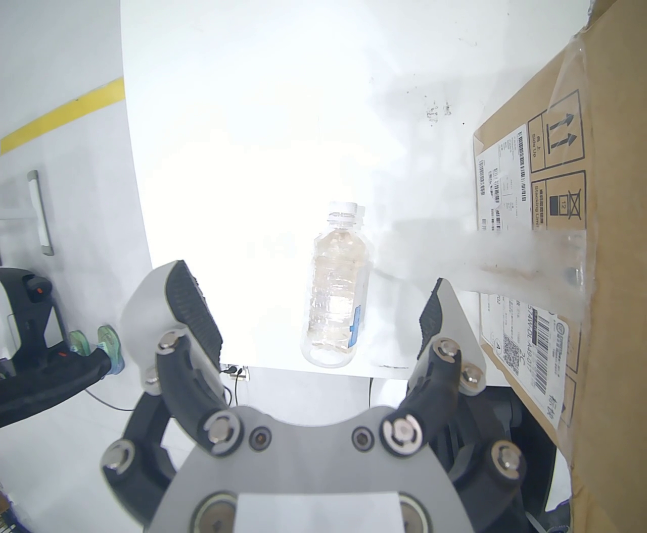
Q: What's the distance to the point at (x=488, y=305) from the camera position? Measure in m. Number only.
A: 0.246
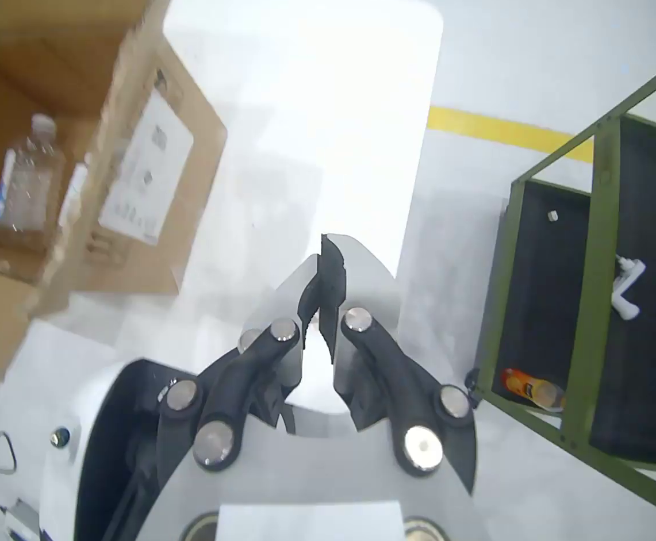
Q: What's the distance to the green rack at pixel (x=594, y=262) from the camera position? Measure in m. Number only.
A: 0.487
